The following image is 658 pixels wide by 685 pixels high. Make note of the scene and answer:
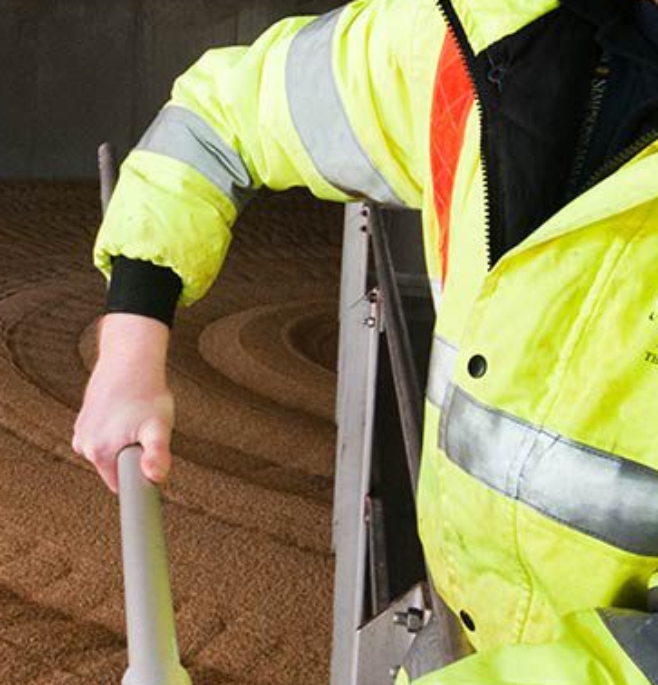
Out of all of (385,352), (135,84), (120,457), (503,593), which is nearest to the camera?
(503,593)

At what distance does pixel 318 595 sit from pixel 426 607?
2681mm

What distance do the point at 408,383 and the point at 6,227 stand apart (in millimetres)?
9740

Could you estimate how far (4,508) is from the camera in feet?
15.5

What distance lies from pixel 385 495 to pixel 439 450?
2.11m

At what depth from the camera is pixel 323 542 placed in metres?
4.63

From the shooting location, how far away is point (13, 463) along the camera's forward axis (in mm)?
5168

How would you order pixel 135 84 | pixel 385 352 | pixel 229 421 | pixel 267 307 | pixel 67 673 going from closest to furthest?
1. pixel 385 352
2. pixel 67 673
3. pixel 229 421
4. pixel 267 307
5. pixel 135 84

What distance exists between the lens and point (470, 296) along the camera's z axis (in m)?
1.31

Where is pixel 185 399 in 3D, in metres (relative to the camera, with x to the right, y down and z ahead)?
(-0.64, 0.25, 6.10)

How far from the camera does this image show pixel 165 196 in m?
1.65

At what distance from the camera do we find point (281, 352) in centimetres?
707

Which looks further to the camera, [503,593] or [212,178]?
[212,178]

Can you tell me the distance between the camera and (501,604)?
1297 millimetres

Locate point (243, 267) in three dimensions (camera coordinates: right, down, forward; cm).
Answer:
(-60, -53, 967)

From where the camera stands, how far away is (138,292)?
5.35 ft

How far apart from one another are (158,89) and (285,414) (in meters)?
10.1

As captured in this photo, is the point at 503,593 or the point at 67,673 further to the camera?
the point at 67,673

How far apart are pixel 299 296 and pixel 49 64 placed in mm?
7210

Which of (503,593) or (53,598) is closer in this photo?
(503,593)

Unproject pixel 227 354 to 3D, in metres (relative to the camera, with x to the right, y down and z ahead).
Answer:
(-0.52, 0.06, 7.00)

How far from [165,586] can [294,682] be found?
2.30 metres

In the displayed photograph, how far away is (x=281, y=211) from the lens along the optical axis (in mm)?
12550
